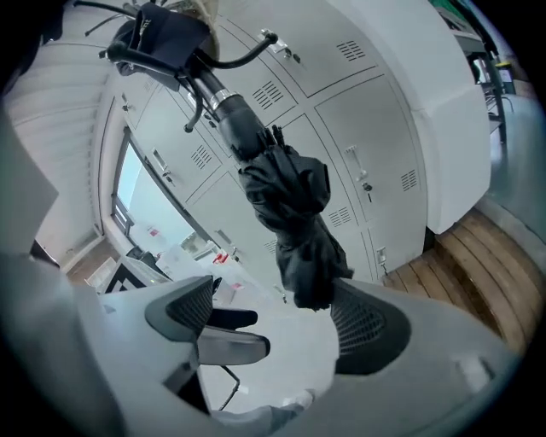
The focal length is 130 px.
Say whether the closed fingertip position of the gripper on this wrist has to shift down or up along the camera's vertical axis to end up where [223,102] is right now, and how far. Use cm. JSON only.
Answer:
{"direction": "up", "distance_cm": 19.1}

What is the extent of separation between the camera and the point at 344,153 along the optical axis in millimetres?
316

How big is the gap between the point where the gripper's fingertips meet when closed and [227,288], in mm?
1558

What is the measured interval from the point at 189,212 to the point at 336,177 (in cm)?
58.4

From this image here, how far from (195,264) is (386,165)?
5.811 ft

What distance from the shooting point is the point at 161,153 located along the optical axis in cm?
39.4

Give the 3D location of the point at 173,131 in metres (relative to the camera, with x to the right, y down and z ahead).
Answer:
(-0.351, -0.303, 0.349)

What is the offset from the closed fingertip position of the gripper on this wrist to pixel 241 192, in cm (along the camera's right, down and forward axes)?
(-9.6, -13.3, 32.4)

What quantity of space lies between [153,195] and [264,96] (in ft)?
6.37

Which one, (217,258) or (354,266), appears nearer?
(354,266)

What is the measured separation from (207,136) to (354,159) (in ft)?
1.49

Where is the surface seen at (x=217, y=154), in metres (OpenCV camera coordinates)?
(-0.174, -0.197, 0.377)

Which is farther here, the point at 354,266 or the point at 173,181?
the point at 354,266

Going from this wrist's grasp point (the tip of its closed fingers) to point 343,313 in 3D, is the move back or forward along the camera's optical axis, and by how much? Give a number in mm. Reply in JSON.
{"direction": "back", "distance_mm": 44}

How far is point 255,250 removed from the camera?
0.56 metres

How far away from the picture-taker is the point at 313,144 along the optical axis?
12.67 inches

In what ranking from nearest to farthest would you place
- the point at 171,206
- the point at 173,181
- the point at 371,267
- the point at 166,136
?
the point at 166,136 < the point at 173,181 < the point at 371,267 < the point at 171,206

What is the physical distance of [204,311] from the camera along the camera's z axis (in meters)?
0.07

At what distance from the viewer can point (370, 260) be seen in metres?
0.49

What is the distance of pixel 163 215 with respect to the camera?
5.022 feet

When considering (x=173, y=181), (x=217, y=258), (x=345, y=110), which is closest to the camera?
(x=345, y=110)

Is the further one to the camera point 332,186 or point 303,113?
point 332,186

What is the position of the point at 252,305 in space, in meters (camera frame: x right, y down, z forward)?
(-0.165, 0.824, 1.042)

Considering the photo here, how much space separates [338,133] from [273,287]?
0.77m

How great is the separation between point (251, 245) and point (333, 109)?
55.9 centimetres

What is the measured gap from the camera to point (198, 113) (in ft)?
0.58

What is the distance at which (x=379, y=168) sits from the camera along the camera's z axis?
31.2cm
